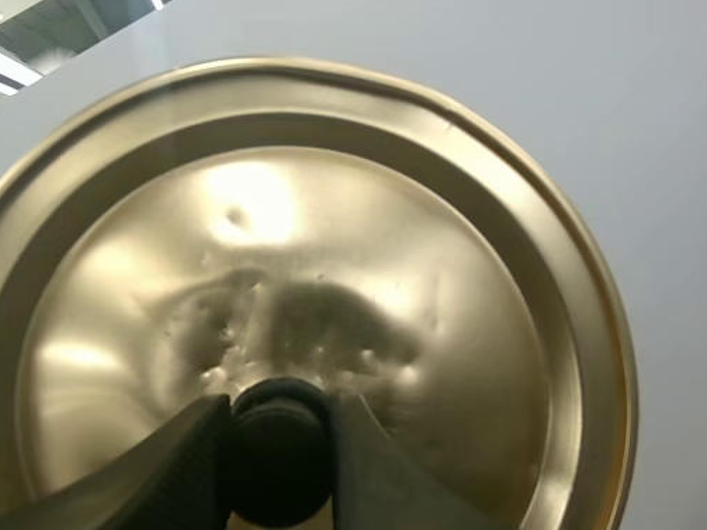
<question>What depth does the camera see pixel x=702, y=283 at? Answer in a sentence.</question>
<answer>It's roughly 16.6 in from the lens.</answer>
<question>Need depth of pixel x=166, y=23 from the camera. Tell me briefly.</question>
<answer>Approximately 15.3 in.</answer>
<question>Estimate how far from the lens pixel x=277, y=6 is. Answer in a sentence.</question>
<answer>The camera is 15.4 in from pixel x=277, y=6.</answer>
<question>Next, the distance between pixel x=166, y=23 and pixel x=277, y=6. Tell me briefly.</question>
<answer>Close to 3.1 in.</answer>
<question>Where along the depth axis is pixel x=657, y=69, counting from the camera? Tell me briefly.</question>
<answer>Roughly 16.0 in.</answer>
